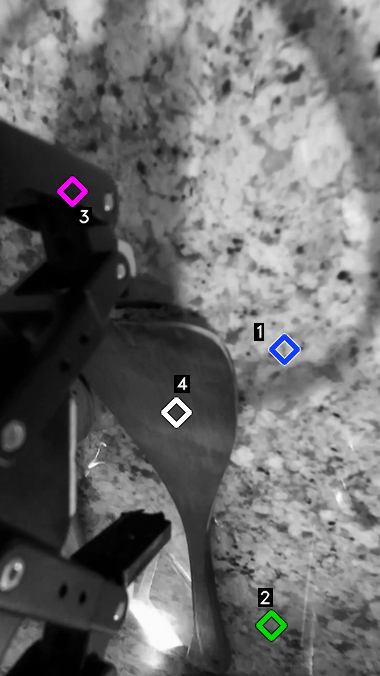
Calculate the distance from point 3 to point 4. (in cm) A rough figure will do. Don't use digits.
twelve centimetres
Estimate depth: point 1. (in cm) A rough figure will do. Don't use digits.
sixteen centimetres
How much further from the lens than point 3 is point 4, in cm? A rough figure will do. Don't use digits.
nine centimetres
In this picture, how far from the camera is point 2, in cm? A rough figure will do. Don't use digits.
twenty-seven centimetres
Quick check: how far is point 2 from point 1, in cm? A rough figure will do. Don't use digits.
twenty-two centimetres
